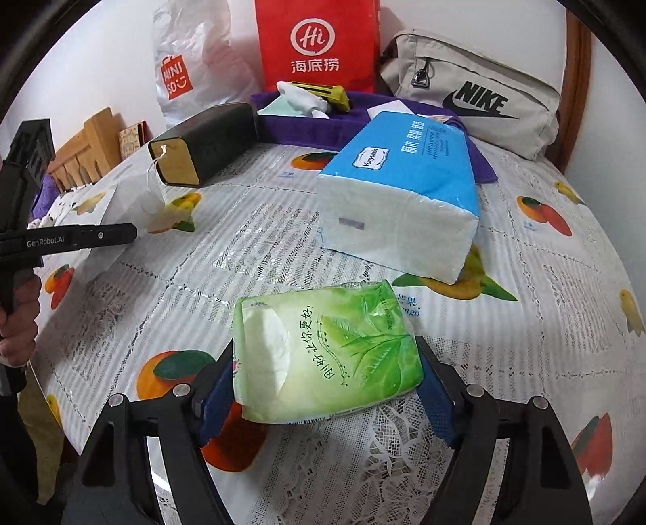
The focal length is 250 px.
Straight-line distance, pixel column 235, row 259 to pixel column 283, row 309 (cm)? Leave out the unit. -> 7.5
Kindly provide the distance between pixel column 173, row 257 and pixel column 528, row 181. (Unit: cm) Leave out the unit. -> 42.1
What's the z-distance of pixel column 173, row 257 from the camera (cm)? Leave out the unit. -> 16.2
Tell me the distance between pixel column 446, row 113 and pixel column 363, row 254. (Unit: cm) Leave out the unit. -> 34.4
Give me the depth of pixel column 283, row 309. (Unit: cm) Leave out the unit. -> 10.1
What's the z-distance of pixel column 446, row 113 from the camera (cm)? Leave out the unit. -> 31.1
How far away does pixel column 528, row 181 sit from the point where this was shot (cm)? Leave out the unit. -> 24.4
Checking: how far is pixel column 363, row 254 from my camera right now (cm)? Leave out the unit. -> 15.2
